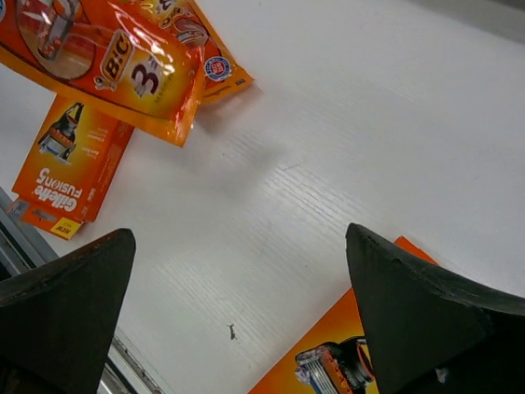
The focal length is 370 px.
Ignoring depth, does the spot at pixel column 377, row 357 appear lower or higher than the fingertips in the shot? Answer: Lower
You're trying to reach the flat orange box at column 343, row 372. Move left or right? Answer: Right
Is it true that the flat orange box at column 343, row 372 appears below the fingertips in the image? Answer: Yes
